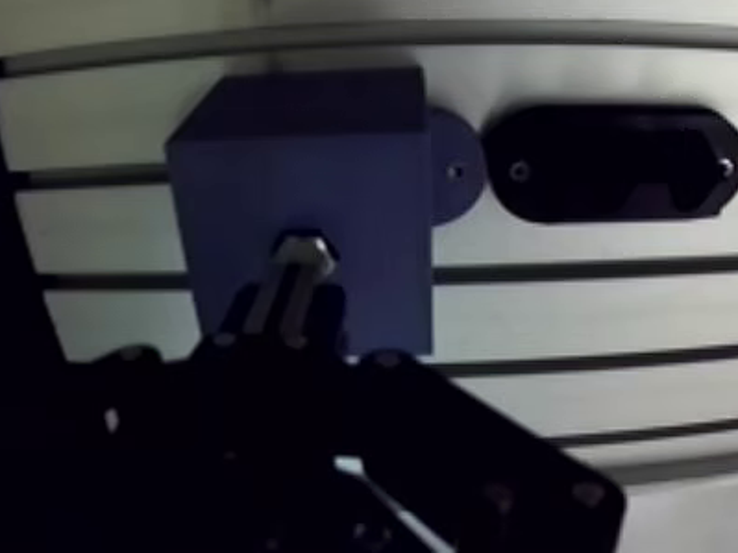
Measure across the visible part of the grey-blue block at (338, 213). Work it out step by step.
Physical size ≈ 7.4 cm
Edge pixels: (179, 220), (430, 210)
Apparent size = sqrt((430 - 179)^2 + (220 - 210)^2) = 251 px
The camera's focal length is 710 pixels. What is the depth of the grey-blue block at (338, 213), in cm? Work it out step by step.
Depth = focal length * physical size / apparent size = 710 * 7.4 / 251 = 20.9 cm
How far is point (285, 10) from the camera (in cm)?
24.1
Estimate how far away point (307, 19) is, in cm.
24.3
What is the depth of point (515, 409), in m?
0.33
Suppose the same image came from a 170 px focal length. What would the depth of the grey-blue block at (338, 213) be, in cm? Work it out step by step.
Depth = focal length * physical size / apparent size = 170 * 7.4 / 251 = 5.0 cm
